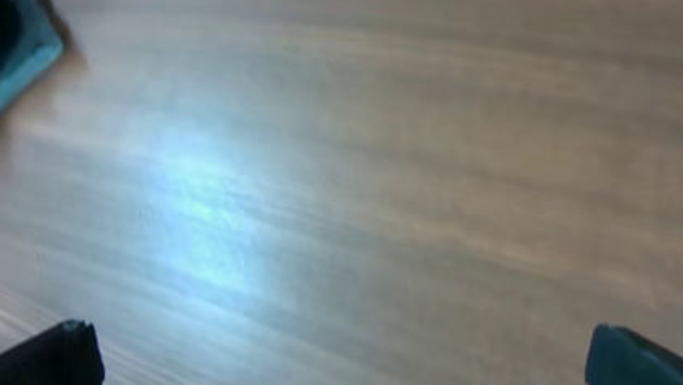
camera to the surface at (x=328, y=317) distance pls
33.5 centimetres

How far from the camera would you say the surface at (x=10, y=338) is?
39.0 centimetres

From the camera's point of view, which is nearer: the surface at (x=135, y=202) or the surface at (x=182, y=357)?
The surface at (x=182, y=357)

For this image, determine the depth of the surface at (x=348, y=108).
38.8 centimetres

